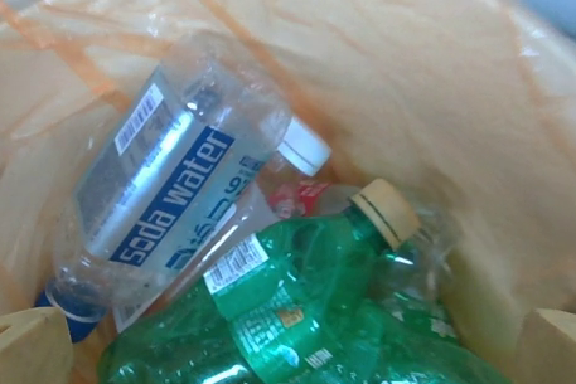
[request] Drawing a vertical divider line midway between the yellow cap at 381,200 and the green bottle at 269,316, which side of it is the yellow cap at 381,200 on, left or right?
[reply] Right
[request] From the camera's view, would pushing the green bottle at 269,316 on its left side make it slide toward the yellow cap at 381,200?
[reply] Yes
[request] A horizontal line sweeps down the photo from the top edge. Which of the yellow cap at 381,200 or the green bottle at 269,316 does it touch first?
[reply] The yellow cap
